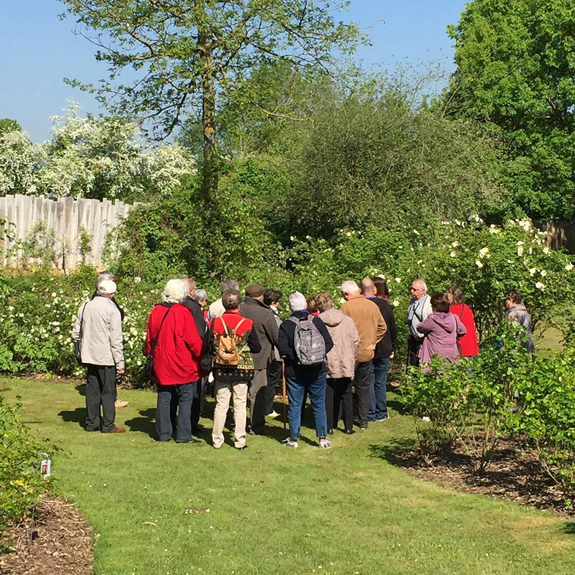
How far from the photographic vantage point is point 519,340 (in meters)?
8.95

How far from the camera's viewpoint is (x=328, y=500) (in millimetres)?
7445

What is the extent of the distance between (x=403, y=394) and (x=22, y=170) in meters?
25.4

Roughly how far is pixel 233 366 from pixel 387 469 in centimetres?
197

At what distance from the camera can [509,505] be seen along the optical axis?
7211mm

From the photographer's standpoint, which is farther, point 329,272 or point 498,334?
point 329,272

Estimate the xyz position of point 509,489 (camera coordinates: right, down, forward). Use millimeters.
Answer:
(2072, 1883, 7762)

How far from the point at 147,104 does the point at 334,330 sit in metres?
10.8

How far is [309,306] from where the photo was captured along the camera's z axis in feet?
31.6

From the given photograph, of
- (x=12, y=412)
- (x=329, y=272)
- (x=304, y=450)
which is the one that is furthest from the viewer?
(x=329, y=272)

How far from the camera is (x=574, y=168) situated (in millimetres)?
33500

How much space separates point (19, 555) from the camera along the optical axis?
5.54m

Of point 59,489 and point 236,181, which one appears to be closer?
point 59,489

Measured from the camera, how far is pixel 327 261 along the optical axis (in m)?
17.0

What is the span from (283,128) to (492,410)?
13.0 meters

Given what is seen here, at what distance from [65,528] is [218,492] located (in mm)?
1690

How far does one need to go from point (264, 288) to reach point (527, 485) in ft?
13.5

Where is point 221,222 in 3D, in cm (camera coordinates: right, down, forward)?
(-146, -144, 1842)

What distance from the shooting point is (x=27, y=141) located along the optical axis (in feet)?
103

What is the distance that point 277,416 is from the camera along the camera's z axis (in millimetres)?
11453

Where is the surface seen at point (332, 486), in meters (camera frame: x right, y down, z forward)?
(0.42, 1.89, 7.90)

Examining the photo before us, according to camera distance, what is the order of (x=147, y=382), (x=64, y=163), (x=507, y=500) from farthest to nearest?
(x=64, y=163)
(x=147, y=382)
(x=507, y=500)

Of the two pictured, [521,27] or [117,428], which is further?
[521,27]
